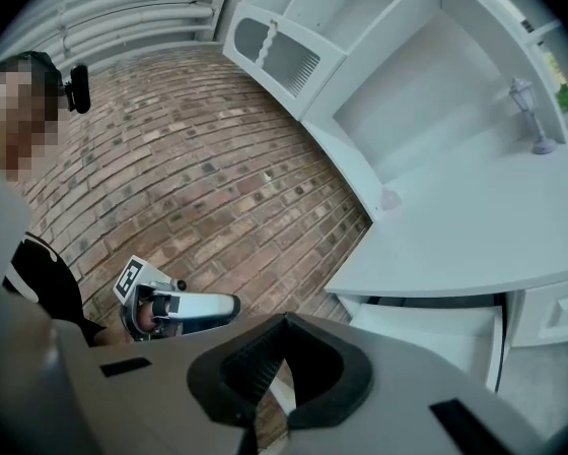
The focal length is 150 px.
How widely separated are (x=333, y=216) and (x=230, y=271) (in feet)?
1.543

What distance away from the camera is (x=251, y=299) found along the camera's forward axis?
1.361ft

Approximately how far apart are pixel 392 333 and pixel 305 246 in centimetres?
38.7

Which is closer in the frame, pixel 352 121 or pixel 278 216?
pixel 278 216

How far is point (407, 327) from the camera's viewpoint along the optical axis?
280 millimetres

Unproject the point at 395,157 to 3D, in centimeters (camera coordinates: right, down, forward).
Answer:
(53.1, -34.2, 61.5)

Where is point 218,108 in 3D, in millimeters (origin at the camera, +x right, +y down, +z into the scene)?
(-291, -539, 570)

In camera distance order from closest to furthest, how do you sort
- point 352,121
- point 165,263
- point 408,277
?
point 408,277 → point 165,263 → point 352,121

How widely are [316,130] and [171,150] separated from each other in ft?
1.799

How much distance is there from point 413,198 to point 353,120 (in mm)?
476

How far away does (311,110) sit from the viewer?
0.528 m

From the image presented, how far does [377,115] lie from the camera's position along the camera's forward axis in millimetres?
561

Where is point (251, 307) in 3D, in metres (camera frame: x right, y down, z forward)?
(-0.097, 0.231, 0.407)

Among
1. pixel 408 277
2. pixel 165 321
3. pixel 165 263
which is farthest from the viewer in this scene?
pixel 165 263

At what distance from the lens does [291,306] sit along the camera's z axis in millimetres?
458

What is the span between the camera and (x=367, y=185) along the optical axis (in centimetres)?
60.0

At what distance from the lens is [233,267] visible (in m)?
0.422

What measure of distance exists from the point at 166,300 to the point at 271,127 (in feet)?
2.502

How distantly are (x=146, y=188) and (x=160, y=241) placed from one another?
6.92 inches

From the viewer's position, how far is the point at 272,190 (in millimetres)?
557

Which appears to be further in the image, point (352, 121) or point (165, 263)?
point (352, 121)

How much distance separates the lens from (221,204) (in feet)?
1.511

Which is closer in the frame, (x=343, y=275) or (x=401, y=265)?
(x=401, y=265)
